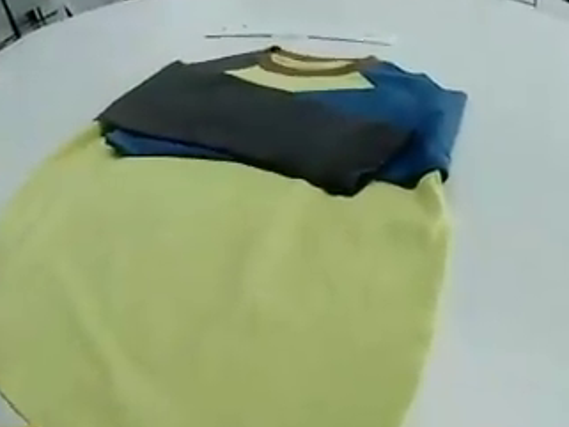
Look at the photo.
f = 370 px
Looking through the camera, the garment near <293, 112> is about 0.311 meters away.
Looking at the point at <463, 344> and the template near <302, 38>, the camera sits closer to the point at <463, 344>.
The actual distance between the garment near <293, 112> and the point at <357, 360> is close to 0.218 meters.
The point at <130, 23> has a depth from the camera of 0.775 meters.
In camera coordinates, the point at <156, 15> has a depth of 0.781 meters.
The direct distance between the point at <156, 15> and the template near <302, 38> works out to 0.506 meters.
